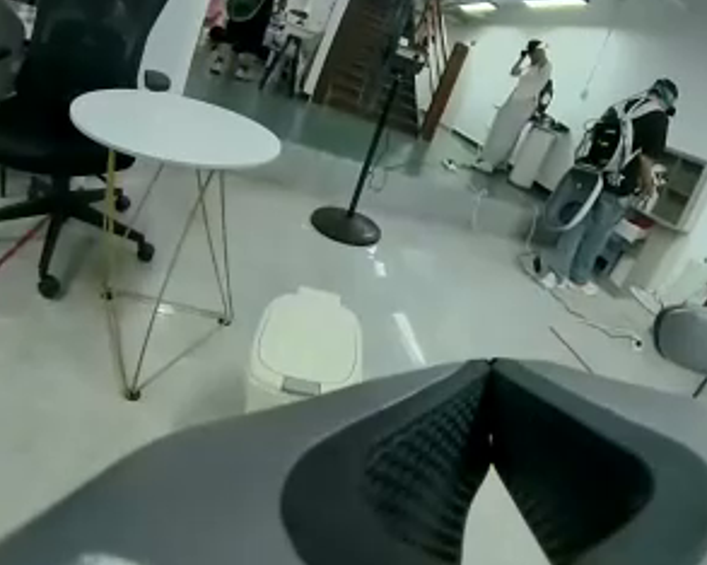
Distance of the round white table seen at <174, 131> from the lens?
(a) 0.39 m (b) 0.75 m
Answer:
(b)
how far point <703, 47> from the round white table seen at <174, 131>
(a) 5.45 m (b) 3.68 m (c) 8.06 m (d) 2.49 m
Answer:
(b)
From where this photo was taken, how far away is point <679, 119>?
(a) 1.23 m (b) 0.49 m (c) 0.78 m (d) 1.95 m
Answer:
(d)
Is it point <703, 47> or point <573, 97> that's closer to the camera?
(a) point <573, 97> (b) point <703, 47>
Answer:
(b)
Looking at this photo, what's the depth of point <271, 358>?
(a) 0.43 m (b) 0.27 m (c) 1.14 m (d) 0.70 m
Answer:
(d)
What's the camera's distance to point <563, 92>?
(a) 2.05 m (b) 3.27 m
Answer:
(b)
